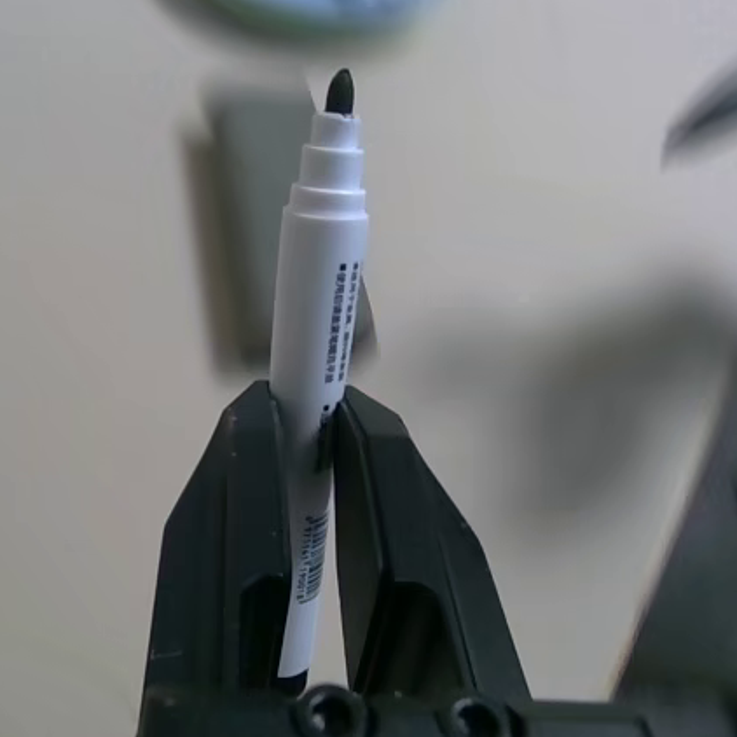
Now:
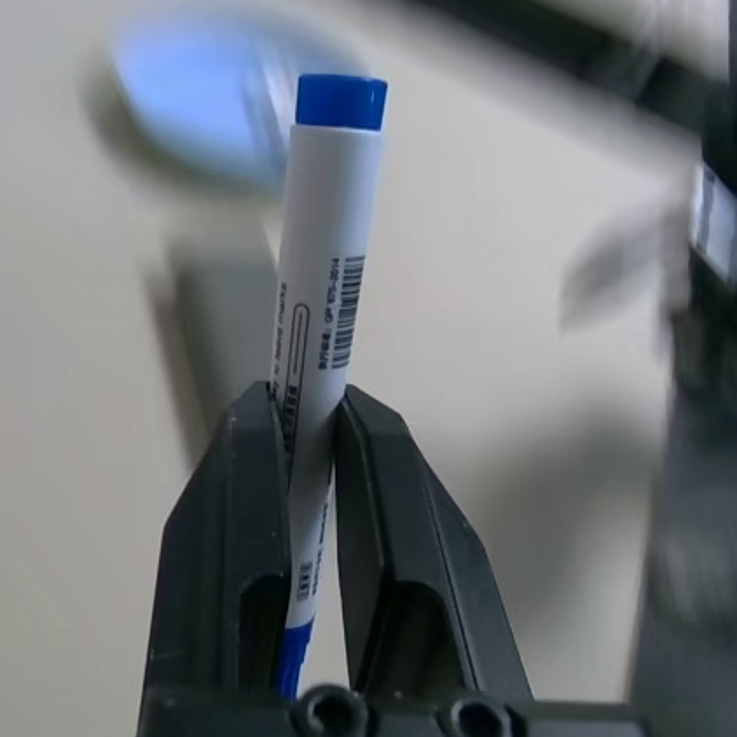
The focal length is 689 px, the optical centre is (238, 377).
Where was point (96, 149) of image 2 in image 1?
[147, 7]
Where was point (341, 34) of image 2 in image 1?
out of view
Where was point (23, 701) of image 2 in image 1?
[20, 536]
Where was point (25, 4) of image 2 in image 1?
out of view
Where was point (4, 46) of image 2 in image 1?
out of view
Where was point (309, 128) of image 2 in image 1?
moved
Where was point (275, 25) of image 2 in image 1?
out of view
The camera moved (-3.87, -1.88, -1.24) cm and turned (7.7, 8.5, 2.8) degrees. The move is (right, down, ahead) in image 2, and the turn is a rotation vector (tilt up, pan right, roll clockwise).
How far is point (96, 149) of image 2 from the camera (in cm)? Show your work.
In image 1: (147, 7)
Lens distortion: small
Corrected for the turn = (147, 7) rotated by (-7.7, -8.5, -2.8) degrees = (33, 116)
Disparity in x = 33 − 96 = -63 px
Pixels from centre = 33 − 238 = -205 px
Depth = (focal length × move right − pixels from centre × move ahead) / disparity = (689 × (-3.87) − (-205) × (-1.24)) / (-63) = (-2666.43 − 254.2) / (-63) = -2920.63 / (-63) = 46.4 cm
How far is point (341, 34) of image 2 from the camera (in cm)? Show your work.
In image 1: out of view, so can't triangulate
Depth by eye ≈ 67.4 cm
